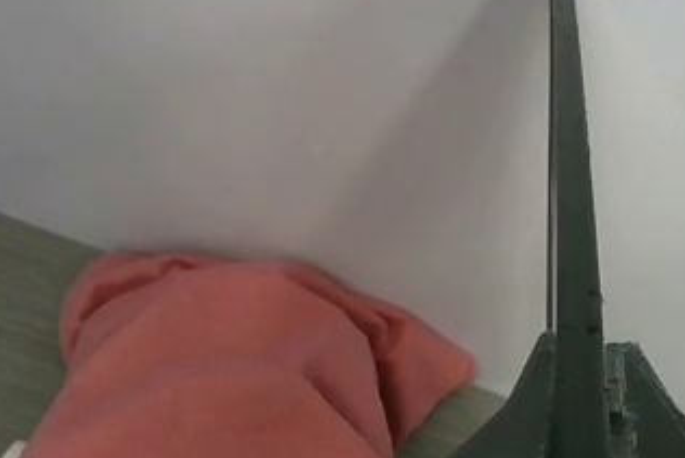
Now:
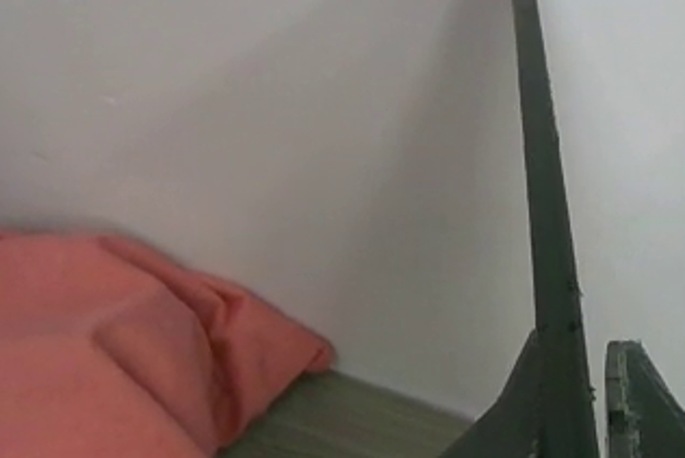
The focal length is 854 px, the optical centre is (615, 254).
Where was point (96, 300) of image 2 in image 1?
[289, 328]
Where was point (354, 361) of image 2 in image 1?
[494, 377]
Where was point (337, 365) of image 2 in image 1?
[480, 382]
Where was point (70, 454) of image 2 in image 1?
out of view
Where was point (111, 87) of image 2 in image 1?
[323, 135]
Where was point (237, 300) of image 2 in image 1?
[399, 323]
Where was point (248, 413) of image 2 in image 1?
[408, 428]
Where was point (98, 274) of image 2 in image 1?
[286, 301]
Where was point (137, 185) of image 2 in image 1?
[322, 217]
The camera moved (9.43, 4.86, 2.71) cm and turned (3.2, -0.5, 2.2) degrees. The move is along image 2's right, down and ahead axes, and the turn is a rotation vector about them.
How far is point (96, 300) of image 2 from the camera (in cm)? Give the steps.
Match in image 1: (289, 328)
Lens distortion: small
Corrected for the turn = (289, 328) rotated by (-3.2, 0.5, -2.2) degrees = (299, 388)
Disparity in x = 299 - 96 = 203 px
Pixels from centre = 299 - 615 = -316 px
Depth = (focal length × move right - pixels from centre × move ahead) / disparity = (854 × 9.43 - (-316) × 2.71) / 203 = (8053.22 - (-856.36)) / 203 = 8909.58 / 203 = 43.9 cm
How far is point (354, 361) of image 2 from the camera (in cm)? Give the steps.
Match in image 1: (494, 377)
Lens distortion: small
Corrected for the turn = (494, 377) rotated by (-3.2, 0.5, -2.2) degrees = (506, 430)
Disparity in x = 506 - 354 = 152 px
Pixels from centre = 506 - 615 = -109 px
Depth = (focal length × move right - pixels from centre × move ahead) / disparity = (854 × 9.43 - (-109) × 2.71) / 152 = (8053.22 - (-295.39)) / 152 = 8348.61 / 152 = 54.9 cm
